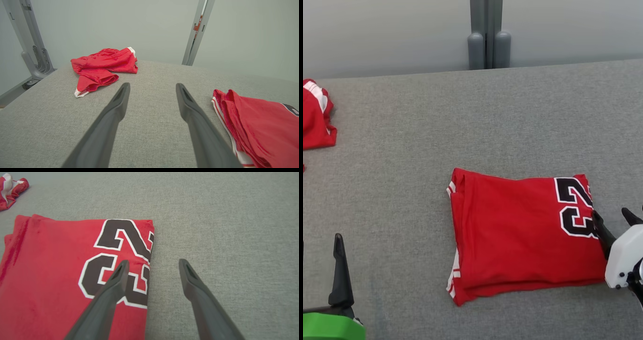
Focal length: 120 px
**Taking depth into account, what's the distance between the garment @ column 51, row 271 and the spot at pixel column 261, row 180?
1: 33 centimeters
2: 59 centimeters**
1

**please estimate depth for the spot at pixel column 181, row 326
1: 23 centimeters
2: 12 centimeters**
2

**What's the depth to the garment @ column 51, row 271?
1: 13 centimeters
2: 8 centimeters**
1

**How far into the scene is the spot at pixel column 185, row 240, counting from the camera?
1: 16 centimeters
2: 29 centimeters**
1

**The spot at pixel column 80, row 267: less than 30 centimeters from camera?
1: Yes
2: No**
1

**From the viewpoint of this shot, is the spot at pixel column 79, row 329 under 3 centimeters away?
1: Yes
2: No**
2

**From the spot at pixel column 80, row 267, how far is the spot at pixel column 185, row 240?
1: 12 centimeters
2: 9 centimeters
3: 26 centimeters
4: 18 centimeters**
1

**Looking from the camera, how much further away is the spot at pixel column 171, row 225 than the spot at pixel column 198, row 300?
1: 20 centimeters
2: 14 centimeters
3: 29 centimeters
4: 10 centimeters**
4

